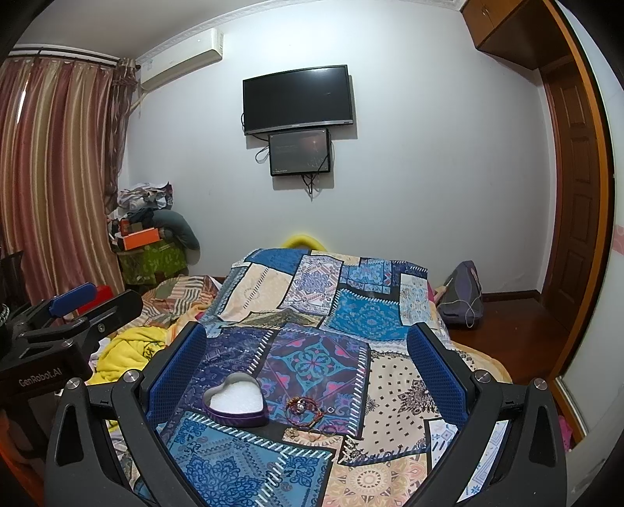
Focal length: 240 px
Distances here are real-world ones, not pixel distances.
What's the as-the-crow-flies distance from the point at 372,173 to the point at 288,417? 58 in
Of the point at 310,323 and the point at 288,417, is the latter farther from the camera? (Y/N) N
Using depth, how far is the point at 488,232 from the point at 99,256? 118 in
